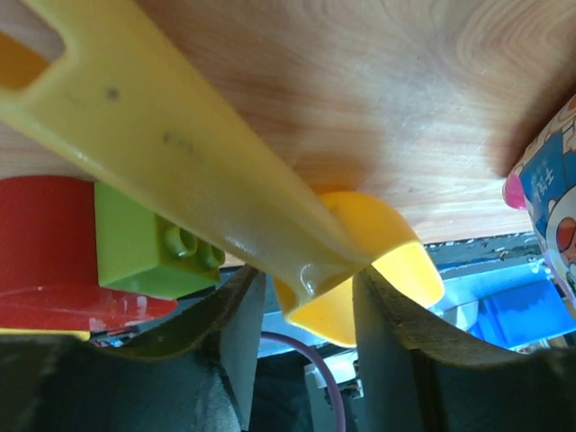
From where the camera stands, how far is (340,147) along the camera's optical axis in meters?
0.129

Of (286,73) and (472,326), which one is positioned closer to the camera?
(286,73)

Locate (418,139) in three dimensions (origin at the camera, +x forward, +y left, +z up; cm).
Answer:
(13.6, -4.6, 2.7)

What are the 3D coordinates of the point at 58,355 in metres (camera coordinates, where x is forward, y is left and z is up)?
(0.034, 0.019, -0.012)

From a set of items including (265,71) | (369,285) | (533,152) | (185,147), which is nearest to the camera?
(185,147)

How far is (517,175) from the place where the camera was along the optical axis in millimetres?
150

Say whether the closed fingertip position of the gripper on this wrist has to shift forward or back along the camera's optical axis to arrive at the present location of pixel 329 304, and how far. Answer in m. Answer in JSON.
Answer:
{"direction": "forward", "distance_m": 0.020}

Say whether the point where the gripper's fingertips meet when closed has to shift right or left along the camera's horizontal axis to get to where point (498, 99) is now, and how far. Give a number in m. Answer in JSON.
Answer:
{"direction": "right", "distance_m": 0.061}

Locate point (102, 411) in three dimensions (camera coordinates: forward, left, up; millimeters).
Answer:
(41, 19, -20)

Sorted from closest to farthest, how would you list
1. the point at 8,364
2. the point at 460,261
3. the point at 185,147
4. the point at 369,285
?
the point at 8,364
the point at 185,147
the point at 369,285
the point at 460,261

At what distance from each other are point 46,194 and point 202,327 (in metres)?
0.059

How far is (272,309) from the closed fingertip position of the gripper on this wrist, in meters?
0.163

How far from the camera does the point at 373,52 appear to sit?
9.3 cm

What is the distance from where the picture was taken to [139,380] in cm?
4.6

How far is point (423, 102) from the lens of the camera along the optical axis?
0.116 meters

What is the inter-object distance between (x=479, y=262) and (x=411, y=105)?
1.044ft

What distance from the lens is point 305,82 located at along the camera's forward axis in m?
0.097

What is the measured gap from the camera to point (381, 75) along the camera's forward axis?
0.101 metres

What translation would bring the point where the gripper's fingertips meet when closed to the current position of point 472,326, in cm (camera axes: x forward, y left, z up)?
(74.9, -43.5, -24.5)

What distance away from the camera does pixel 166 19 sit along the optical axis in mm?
73

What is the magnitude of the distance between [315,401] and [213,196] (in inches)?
46.58

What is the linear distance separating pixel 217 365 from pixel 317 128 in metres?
0.072

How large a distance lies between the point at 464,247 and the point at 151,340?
12.02 inches

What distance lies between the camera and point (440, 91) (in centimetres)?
11.3

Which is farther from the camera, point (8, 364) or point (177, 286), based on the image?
point (177, 286)

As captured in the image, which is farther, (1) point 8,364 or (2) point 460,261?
(2) point 460,261

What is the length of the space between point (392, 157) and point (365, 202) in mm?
21
